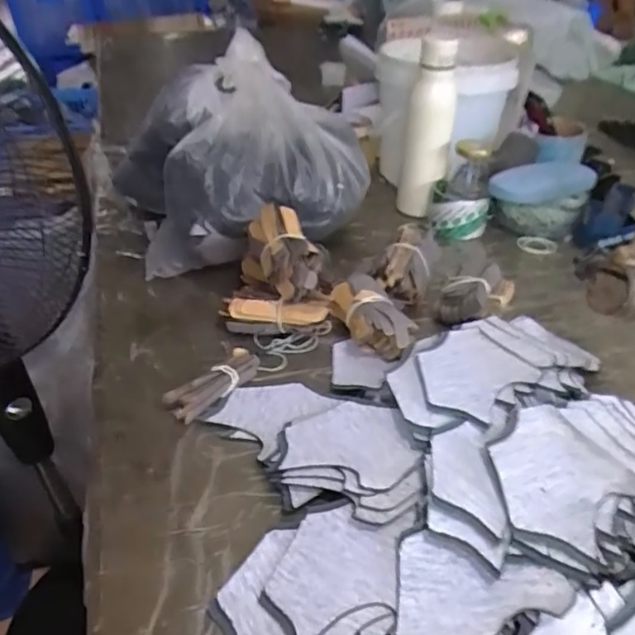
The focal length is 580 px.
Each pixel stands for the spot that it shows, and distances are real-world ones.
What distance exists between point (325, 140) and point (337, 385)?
0.31 m

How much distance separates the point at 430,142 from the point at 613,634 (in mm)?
647

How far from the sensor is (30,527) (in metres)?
1.01

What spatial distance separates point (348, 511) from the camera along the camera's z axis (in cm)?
43.1

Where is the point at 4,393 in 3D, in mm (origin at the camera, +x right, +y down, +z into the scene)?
(-379, 92, 705)

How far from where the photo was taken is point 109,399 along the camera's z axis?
0.53 meters

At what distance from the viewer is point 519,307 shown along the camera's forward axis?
675 millimetres

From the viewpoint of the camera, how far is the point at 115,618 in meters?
0.37

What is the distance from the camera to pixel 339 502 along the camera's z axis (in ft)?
1.44

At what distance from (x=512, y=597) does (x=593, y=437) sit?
165 millimetres

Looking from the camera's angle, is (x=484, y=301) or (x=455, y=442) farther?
(x=484, y=301)

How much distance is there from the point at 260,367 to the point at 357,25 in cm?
179.8

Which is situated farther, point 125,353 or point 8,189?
point 125,353

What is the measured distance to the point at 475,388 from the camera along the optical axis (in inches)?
19.65

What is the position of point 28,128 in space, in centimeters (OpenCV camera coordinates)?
(-23.4, -15.3, 47.0)

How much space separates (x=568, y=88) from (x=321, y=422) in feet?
4.02

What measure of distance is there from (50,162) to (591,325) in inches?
22.33

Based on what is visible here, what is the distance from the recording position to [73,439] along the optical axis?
85.0 cm

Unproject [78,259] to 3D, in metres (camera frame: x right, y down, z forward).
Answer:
(-0.198, -0.048, 0.481)

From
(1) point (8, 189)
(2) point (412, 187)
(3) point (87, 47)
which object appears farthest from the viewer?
(3) point (87, 47)

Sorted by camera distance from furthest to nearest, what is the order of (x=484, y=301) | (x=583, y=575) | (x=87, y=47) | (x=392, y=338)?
(x=87, y=47) > (x=484, y=301) > (x=392, y=338) > (x=583, y=575)

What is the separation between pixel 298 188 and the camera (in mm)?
670
